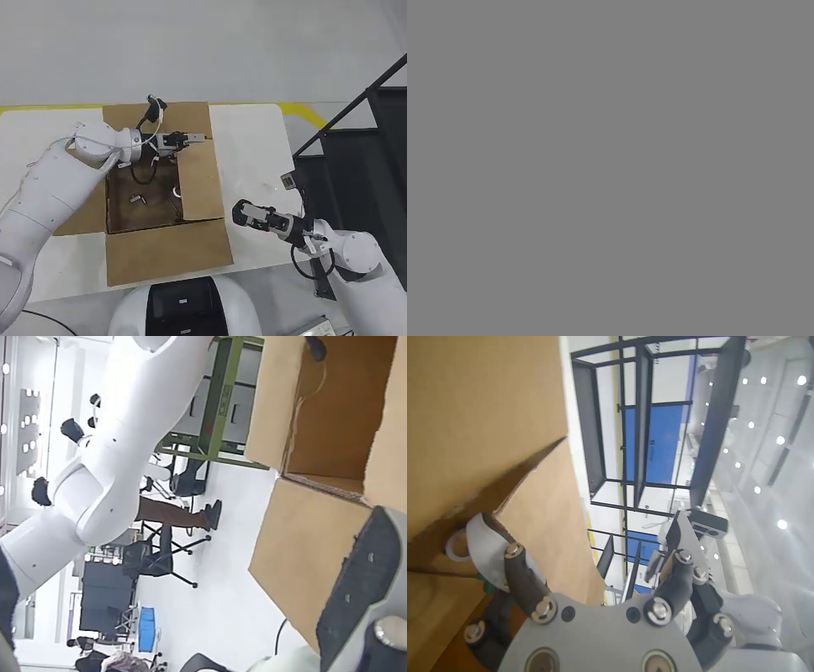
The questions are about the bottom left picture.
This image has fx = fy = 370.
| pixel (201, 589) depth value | 3.3 m |
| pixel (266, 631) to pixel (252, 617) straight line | 0.2 m |
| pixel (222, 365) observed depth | 1.9 m |
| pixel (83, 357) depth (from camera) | 5.9 m |
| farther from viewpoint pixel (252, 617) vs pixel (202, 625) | pixel (202, 625) |
